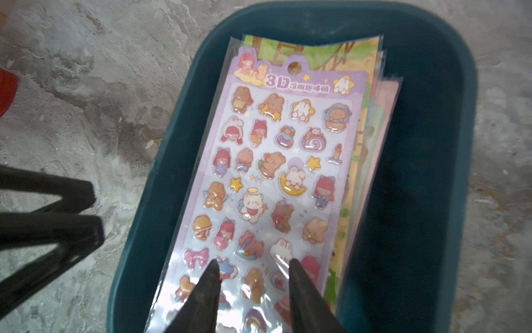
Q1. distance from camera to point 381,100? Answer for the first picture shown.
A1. Maybe 4.8 inches.

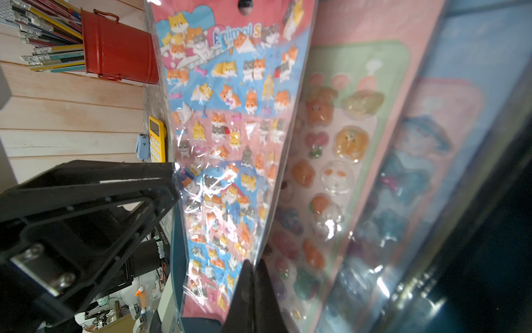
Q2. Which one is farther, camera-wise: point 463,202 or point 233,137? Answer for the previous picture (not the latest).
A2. Point 233,137 is further away.

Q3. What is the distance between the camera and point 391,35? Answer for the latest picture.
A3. Approximately 2.3 inches.

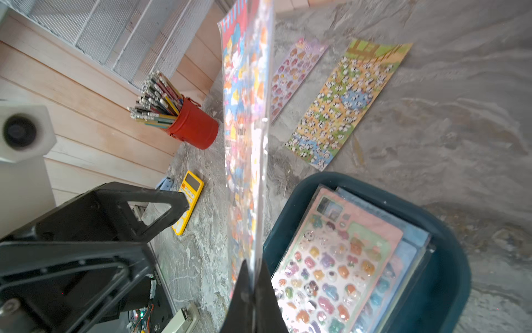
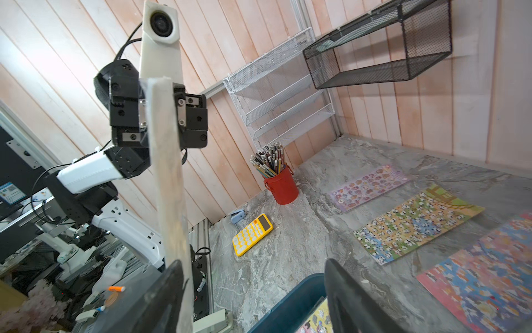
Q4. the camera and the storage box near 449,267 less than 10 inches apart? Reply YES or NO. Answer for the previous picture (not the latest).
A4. YES.

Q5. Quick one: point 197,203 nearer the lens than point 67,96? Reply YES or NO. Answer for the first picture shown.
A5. YES.

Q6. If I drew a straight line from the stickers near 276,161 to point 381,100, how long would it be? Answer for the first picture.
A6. ~3.1 inches

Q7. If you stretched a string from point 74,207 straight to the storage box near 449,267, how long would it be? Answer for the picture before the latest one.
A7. It comes to 11.9 inches.

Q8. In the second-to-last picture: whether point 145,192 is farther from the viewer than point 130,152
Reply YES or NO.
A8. NO.

